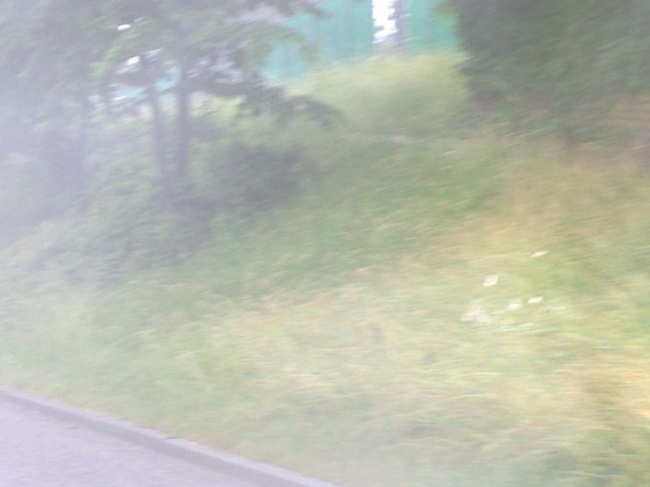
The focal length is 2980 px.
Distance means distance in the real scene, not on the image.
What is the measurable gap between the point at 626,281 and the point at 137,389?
4.13m

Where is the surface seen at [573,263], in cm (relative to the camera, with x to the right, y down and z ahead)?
(155, 12, 1853)

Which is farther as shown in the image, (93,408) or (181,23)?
(181,23)

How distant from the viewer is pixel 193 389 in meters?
19.9

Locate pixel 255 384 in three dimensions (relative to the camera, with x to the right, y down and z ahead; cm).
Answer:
(-45, 90, 1910)

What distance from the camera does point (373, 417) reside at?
1645 centimetres

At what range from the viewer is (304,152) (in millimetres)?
30888

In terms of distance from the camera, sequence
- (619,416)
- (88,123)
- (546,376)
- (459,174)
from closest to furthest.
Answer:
(619,416) < (546,376) < (459,174) < (88,123)

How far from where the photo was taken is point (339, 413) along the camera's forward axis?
54.7ft

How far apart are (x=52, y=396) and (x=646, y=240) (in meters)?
5.30

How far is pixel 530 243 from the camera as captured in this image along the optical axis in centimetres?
1945

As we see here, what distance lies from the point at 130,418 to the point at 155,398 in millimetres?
280

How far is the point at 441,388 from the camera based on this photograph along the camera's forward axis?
50.1 feet

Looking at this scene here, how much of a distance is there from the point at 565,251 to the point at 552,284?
2.43ft

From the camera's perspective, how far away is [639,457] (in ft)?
42.9

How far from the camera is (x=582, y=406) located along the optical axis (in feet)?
46.0

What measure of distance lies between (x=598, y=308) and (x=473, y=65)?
2734 centimetres

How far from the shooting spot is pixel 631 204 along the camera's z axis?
61.8 feet

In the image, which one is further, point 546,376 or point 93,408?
point 93,408

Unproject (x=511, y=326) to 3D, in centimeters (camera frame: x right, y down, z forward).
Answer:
(99, 44, 1580)

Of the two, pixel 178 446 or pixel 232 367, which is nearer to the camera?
pixel 178 446

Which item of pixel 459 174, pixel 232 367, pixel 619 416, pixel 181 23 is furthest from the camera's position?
pixel 181 23

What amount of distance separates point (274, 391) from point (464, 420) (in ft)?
10.6
